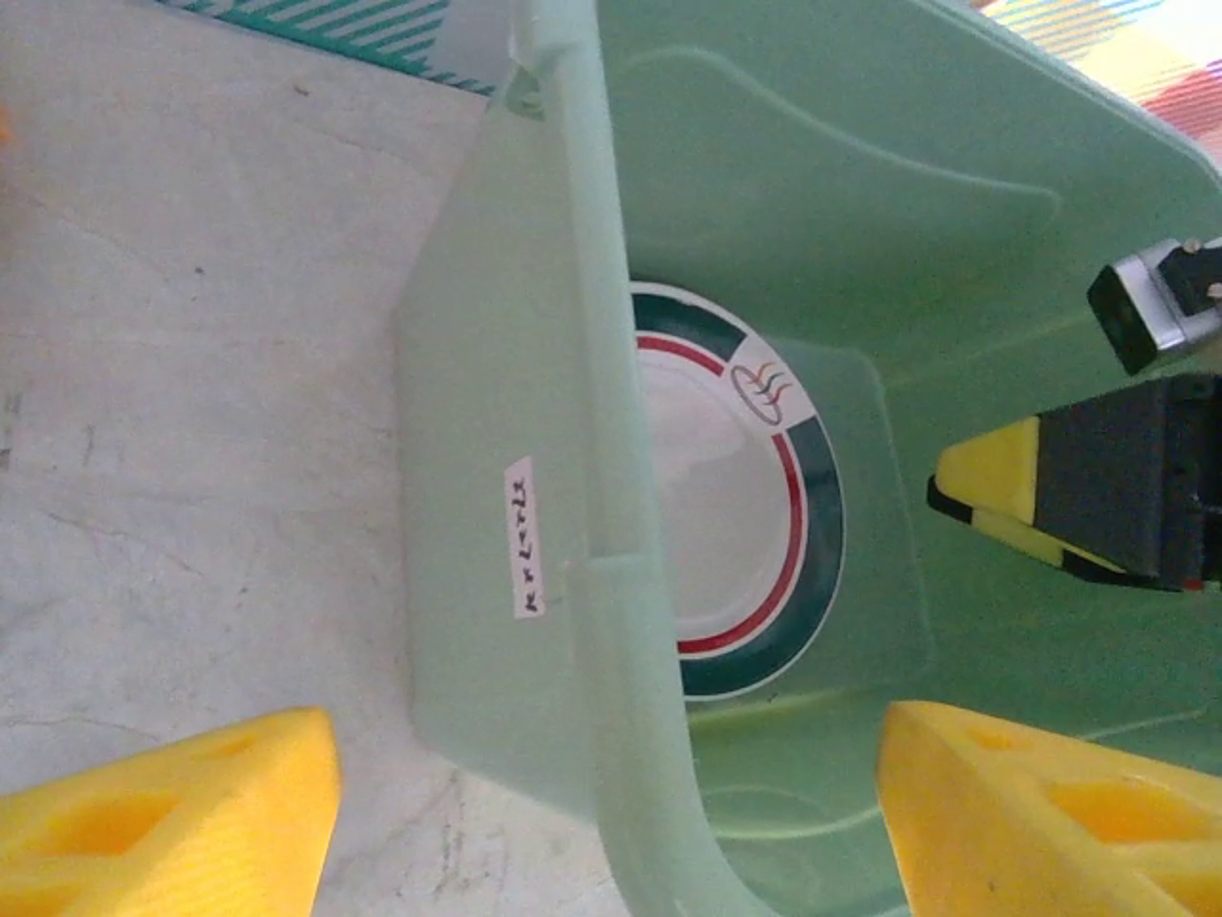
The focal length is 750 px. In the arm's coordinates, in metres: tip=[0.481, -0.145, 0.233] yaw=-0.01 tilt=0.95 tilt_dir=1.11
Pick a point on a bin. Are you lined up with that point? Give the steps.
Bin: pixel (888, 182)
Going straight down, the gripper lands at: (293, 746)
Error right in the picture: about 0.180 m
Error up in the picture: about 0.218 m
Picture right, in the arm's axes = (cos(yaw), sin(yaw)) = (cos(-0.01), sin(-0.01)) = (1.000, -0.010)
Picture up, in the arm's axes = (-sin(yaw), cos(yaw)) = (0.010, 1.000)
Move = error right * picture right + error up * picture up = 0.180 * (1.000, -0.010) + 0.218 * (0.010, 1.000) = (0.182, 0.216) m
Goal = tip + move = (0.481, -0.145) + (0.182, 0.216) = (0.663, 0.071) m
Distance to move = sqrt(0.182^2 + 0.216^2) = 0.282 m
Lined up (within 0.02 m)? 0.282 >= 0.02, so no
